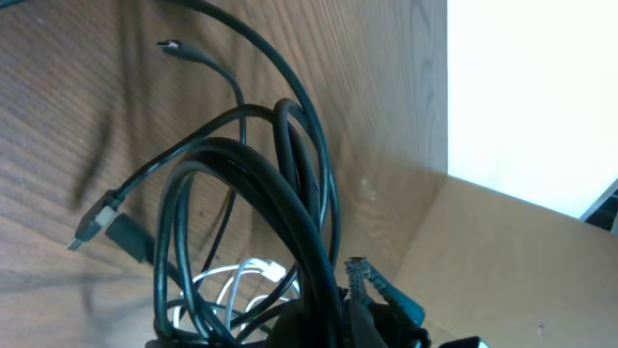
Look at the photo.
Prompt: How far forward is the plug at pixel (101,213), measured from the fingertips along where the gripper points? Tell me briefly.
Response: Around 10.9cm forward.

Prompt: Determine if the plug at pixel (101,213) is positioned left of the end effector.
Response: Yes.

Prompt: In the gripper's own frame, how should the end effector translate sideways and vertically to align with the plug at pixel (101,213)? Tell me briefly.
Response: Move 13.3cm left and 3.0cm down.

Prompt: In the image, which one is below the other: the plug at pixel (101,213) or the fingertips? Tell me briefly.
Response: In the image, the fingertips are below the plug at pixel (101,213).

